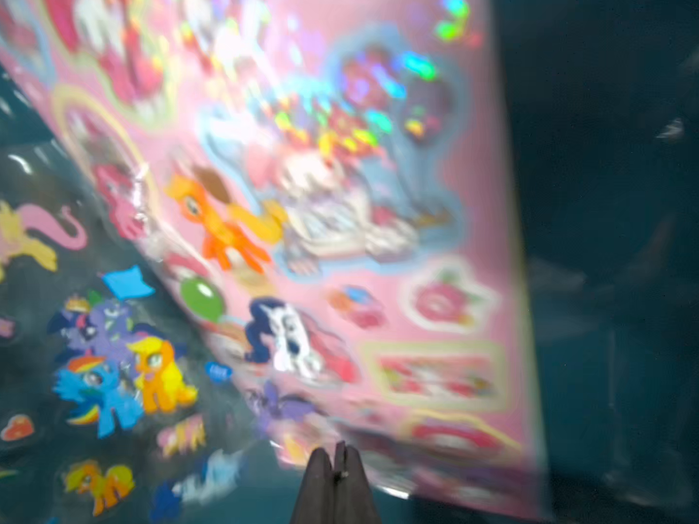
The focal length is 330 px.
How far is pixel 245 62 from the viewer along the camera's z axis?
0.199ft

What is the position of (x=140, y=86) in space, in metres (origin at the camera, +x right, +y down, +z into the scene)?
(-0.048, -0.037, 0.073)

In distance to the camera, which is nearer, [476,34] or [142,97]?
[476,34]

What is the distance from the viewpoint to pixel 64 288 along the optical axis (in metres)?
0.114

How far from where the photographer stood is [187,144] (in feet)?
0.252

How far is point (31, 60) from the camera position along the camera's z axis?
3.16 inches

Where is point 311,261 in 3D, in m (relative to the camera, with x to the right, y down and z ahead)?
(-0.010, 0.000, 0.083)

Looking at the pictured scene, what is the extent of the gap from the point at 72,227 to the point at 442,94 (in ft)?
0.429

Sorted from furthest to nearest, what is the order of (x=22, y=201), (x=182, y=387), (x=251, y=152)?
(x=182, y=387), (x=22, y=201), (x=251, y=152)

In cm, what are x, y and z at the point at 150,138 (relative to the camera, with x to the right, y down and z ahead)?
(-5.0, -2.9, 8.0)

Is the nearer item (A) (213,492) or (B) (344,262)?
(B) (344,262)

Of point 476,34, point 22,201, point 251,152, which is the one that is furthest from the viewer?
point 22,201

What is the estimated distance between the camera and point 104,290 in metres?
0.122

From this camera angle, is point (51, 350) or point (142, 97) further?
point (51, 350)

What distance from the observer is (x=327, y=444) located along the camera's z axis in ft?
0.446

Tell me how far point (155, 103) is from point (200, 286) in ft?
0.199

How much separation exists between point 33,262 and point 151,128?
0.074 meters

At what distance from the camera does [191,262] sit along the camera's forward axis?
0.355 ft

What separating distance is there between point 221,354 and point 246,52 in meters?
0.116

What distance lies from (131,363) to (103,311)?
22mm

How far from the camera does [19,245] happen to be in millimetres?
103

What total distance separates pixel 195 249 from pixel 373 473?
0.109 m

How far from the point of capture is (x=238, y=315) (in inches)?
4.68
